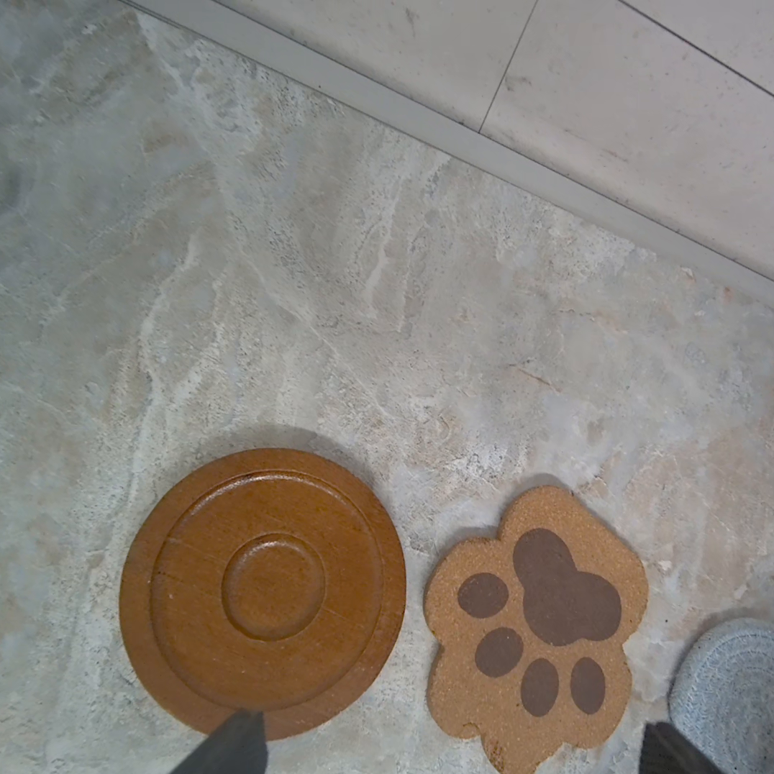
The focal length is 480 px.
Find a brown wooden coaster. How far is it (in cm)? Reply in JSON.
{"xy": [263, 573], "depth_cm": 20.1}
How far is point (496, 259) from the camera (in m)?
0.26
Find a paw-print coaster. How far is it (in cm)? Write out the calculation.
Position in the image: (531, 598)
Edges: (447, 733), (622, 543)
Apparent size = sqrt((622 - 447)^2 + (733 - 543)^2) = 258 px
Actual size: about 12.2 cm
Depth = focal length * actual size / apparent size = 480 * 12.2 / 258 = 22.7 cm
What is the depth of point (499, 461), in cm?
24.6
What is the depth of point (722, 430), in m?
0.29
